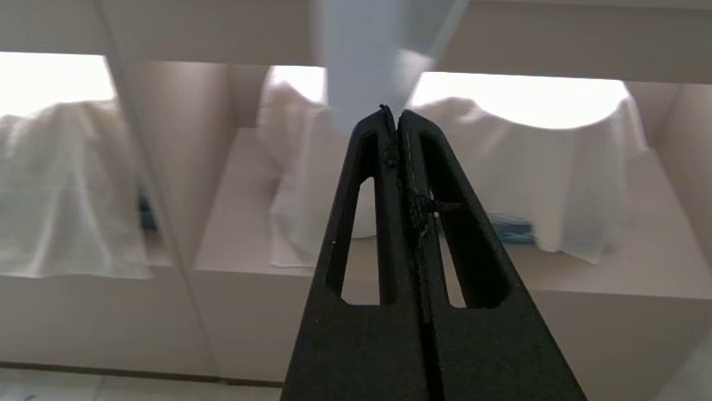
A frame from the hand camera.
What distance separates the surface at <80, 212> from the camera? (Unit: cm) 88.1 cm
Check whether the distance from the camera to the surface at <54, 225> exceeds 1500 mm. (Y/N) N
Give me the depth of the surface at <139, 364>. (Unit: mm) 1157 mm
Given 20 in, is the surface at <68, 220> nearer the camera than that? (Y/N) N
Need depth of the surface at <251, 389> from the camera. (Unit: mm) 1197 mm
